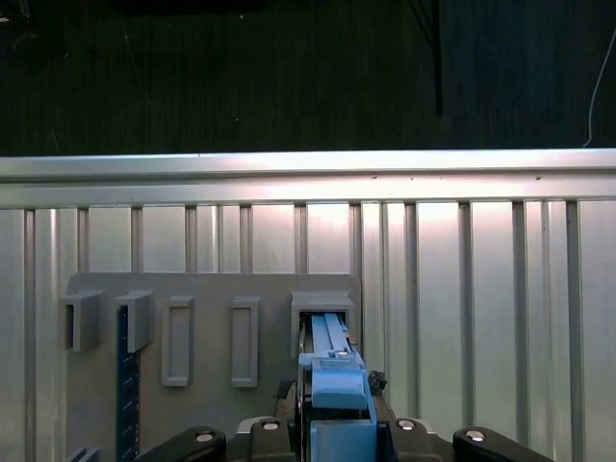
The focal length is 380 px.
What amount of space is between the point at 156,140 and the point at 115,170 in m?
0.909

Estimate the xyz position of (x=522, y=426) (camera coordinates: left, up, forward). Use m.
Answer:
(-0.155, -0.139, 0.273)

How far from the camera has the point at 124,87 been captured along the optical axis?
3.609 ft

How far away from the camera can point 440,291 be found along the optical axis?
0.902 feet

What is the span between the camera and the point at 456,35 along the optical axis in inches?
43.59

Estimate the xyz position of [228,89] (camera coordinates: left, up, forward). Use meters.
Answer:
(0.231, 0.421, 1.098)

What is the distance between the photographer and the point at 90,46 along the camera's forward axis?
1.100 metres

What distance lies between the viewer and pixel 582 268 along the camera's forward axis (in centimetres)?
27.5

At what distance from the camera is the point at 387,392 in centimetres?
27.4

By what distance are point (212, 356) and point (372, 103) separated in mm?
989

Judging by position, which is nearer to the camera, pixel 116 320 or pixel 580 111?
pixel 116 320

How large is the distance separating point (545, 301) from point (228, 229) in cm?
23.6

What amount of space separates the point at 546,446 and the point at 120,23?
1337mm

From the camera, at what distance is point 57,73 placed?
110.3cm

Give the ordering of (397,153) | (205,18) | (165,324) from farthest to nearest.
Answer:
1. (205,18)
2. (397,153)
3. (165,324)

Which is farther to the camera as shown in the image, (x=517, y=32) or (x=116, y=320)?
(x=517, y=32)

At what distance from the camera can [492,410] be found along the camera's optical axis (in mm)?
273

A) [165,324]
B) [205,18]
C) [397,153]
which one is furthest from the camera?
[205,18]

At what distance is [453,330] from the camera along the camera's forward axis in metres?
0.274

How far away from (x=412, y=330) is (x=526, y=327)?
8.3 cm

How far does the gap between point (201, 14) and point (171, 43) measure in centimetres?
12.1

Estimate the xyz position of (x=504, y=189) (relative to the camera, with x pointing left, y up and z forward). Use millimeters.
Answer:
(-144, 34, 276)
